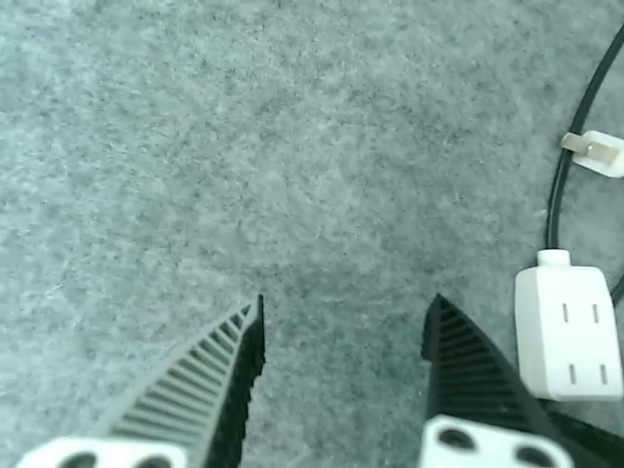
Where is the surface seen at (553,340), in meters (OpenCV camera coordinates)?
(0.089, 0.039, 0.162)

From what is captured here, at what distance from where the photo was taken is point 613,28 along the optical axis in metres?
0.204

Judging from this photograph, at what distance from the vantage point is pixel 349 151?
0.176 meters

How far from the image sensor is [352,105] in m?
0.178

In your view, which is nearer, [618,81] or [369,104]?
[369,104]

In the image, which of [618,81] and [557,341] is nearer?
[557,341]

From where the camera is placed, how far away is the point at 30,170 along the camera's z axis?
15.5 cm

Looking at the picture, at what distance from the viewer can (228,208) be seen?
165 millimetres

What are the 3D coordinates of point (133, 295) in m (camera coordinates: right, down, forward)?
(-0.063, 0.022, 0.157)

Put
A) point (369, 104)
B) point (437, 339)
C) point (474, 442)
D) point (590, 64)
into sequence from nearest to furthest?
point (474, 442), point (437, 339), point (369, 104), point (590, 64)

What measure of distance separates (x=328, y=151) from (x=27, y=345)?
0.417 feet

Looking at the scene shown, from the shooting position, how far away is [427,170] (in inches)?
7.13

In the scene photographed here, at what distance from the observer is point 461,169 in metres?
0.184

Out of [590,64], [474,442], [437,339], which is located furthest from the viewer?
[590,64]

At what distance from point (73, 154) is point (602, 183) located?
0.712ft

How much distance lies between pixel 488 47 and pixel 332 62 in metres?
0.071

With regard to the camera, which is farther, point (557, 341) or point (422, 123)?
point (422, 123)

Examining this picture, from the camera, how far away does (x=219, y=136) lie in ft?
0.548

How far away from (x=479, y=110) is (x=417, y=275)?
0.248 ft

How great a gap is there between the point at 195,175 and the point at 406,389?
0.115 metres

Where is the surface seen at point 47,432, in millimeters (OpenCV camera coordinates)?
(-89, 67, 148)

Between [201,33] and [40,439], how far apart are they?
15.5 centimetres

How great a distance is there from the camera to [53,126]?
15.7cm
